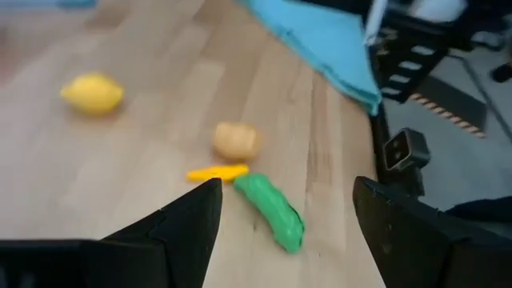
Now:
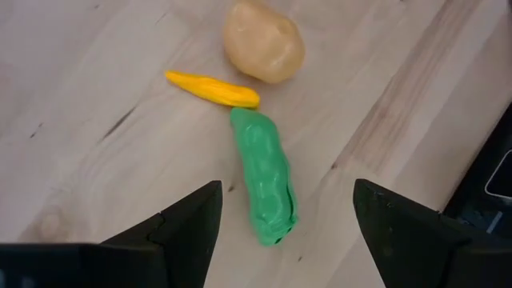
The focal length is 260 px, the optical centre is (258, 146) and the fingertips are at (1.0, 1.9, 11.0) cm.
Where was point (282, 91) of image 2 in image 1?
[256, 162]
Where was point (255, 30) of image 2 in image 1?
[230, 133]
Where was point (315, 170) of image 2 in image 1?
[298, 196]
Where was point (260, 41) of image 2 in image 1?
[236, 138]
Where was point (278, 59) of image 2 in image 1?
[249, 143]
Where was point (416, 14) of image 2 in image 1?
[301, 106]
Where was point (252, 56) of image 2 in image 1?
[234, 147]
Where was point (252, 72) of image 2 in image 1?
[238, 155]
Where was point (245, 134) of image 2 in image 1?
[250, 185]
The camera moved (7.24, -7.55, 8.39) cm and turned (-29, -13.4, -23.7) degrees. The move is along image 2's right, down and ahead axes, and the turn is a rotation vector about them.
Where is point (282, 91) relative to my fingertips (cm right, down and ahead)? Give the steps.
Match in image 1: (256, 162)
Lens distortion: small
Corrected for the turn = (256, 162) rotated by (29, 13.4, 23.7) degrees = (343, 36)
Disparity in x = 343 - 282 = 61 px
Pixels from centre = 343 - 258 = 85 px
Depth = (focal length * move right - pixels from centre * move ahead) / disparity = (260 * 7.24 - 85 * 8.39) / 61 = (1882.4 - 713.15) / 61 = 1169.25 / 61 = 19.2 cm
Right of the camera = (x - centre x) * depth / focal length = (282 - 258) * 19.2 / 260 = 1.8 cm
Down from the camera = (y - centre y) * depth / focal length = (91 - 146) * 19.2 / 260 = -4.1 cm
Offset = (right, down, depth) - fingertips = (1.8, -4.1, 19.2) - (1.0, 1.9, 11.0) = (0.8, -6.0, 8.2) cm
Is that point where the fingertips would close? no
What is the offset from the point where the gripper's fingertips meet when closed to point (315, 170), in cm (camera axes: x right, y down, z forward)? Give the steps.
Match in image 1: (298, 196)
Lens distortion: small
Corrected for the turn = (298, 196) rotated by (29, 13.4, 23.7) degrees = (367, 90)
Disparity in y = 90 - 170 = -80 px
Pixels from centre = 90 - 146 = -56 px
Depth = (focal length * move down - pixels from centre * move ahead) / disparity = (260 * (-7.55) - (-56) * 8.39) / (-80) = (-1963 - (-469.84)) / (-80) = -1493.16 / (-80) = 18.7 cm
Right of the camera = (x - centre x) * depth / focal length = (315 - 258) * 18.7 / 260 = 4.1 cm
Down from the camera = (y - centre y) * depth / focal length = (170 - 146) * 18.7 / 260 = 1.7 cm
Offset = (right, down, depth) - fingertips = (4.1, 1.7, 18.7) - (1.0, 1.9, 11.0) = (3.1, -0.2, 7.7) cm
Is that point where the fingertips would close? no
